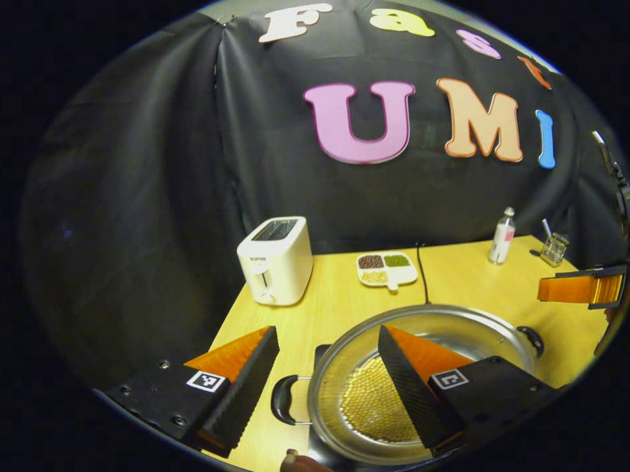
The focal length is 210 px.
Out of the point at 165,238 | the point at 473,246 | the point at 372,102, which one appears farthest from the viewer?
the point at 473,246

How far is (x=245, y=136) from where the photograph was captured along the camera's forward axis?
548mm

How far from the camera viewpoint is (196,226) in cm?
46.7

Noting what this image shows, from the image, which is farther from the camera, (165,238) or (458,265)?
(458,265)

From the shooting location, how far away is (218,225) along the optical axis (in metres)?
0.559

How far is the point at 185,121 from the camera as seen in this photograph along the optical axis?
384 mm

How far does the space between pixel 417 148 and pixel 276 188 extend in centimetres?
44.2

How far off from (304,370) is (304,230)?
1.158 ft

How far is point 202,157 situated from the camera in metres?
0.479

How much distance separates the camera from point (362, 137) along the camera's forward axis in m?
0.512

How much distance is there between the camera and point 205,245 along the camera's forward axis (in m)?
0.496

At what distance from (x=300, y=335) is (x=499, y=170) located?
78.2 centimetres

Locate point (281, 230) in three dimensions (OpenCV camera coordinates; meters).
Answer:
(-0.079, -0.015, 0.496)

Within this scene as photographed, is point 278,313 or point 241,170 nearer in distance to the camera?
point 278,313

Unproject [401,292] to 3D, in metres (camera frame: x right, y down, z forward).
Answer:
(0.201, 0.149, 0.445)

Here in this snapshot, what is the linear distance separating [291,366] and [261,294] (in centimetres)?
19.4

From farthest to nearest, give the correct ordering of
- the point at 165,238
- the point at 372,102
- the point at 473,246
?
the point at 473,246 → the point at 372,102 → the point at 165,238

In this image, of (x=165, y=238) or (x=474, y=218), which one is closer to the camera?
(x=165, y=238)

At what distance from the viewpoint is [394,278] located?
473 mm

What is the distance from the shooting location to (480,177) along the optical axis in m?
0.480

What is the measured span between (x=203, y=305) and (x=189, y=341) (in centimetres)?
11.6

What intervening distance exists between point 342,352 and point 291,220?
41.9 cm

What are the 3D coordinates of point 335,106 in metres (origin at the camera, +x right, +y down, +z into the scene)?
(0.051, -0.412, 0.480)
